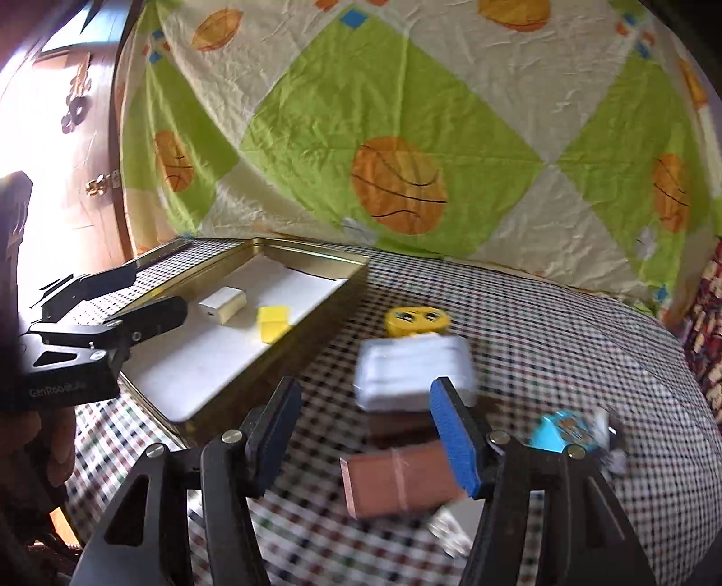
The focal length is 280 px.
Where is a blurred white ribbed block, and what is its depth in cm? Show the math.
Pixel: (413, 377)
Edges: (354, 379), (475, 368)
Size in pixels = sqrt((475 - 354)^2 + (379 - 368)^2) = 121 px
True size: about 8.2 cm
Depth = focal length * true size / size in pixels = 280 * 8.2 / 121 = 19.0 cm
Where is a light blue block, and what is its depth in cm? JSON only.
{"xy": [560, 433], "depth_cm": 14.5}
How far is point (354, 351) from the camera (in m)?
0.267
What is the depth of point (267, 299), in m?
0.331
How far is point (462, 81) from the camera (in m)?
0.287
